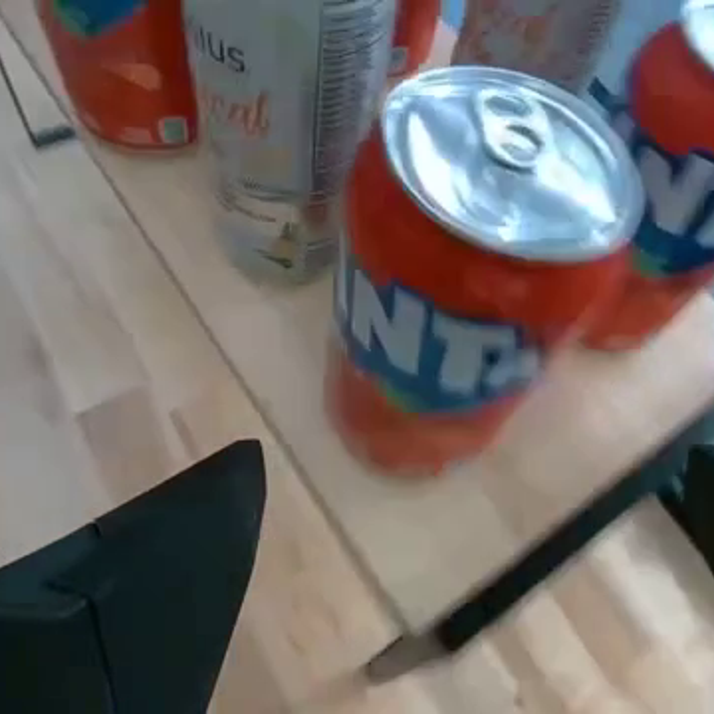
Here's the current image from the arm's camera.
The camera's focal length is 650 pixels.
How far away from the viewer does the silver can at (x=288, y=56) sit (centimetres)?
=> The silver can at (x=288, y=56) appears at a camera distance of 16.0 cm.
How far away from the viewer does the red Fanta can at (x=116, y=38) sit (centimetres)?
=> The red Fanta can at (x=116, y=38) appears at a camera distance of 21.5 cm.
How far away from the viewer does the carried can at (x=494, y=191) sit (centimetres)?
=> The carried can at (x=494, y=191) appears at a camera distance of 12.9 cm.
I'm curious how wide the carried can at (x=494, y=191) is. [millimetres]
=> The breadth of the carried can at (x=494, y=191) is about 57 mm.
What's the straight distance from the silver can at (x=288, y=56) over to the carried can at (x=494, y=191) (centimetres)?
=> The real-world distance between the silver can at (x=288, y=56) and the carried can at (x=494, y=191) is approximately 7.1 cm.
